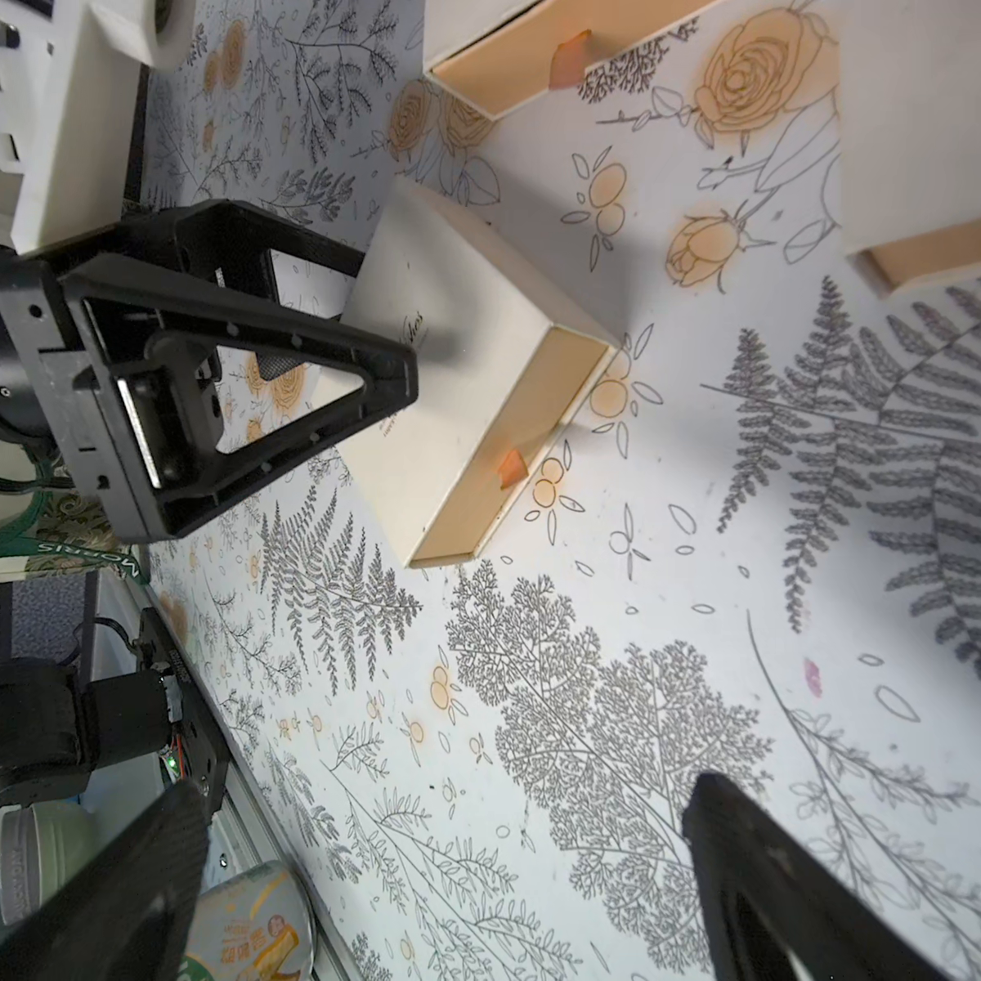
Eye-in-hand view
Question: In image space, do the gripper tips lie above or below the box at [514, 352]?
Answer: below

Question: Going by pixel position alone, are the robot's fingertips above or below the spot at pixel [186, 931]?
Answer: above

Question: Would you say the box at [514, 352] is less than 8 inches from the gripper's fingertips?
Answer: yes

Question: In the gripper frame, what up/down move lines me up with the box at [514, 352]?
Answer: 2.1 inches up

